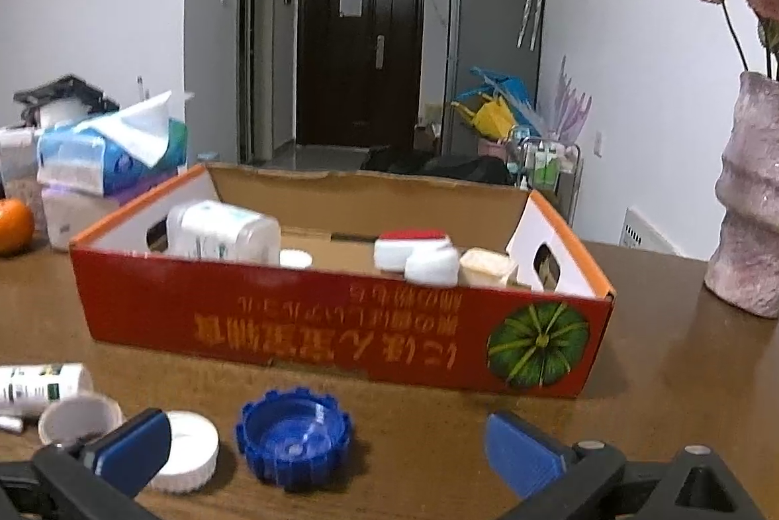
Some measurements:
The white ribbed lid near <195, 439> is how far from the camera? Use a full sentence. The white ribbed lid near <195, 439> lies at roughly 21.7 centimeters from the camera.
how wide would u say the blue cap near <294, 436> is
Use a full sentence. The physical width of the blue cap near <294, 436> comes out to 5.1 centimeters.
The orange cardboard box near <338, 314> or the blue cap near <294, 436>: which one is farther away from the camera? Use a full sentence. Of the orange cardboard box near <338, 314> and the blue cap near <294, 436>, the more distant from the viewpoint is the orange cardboard box.
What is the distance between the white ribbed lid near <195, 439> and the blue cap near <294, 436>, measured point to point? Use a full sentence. distance from the white ribbed lid near <195, 439> to the blue cap near <294, 436> is roughly 4.7 centimeters
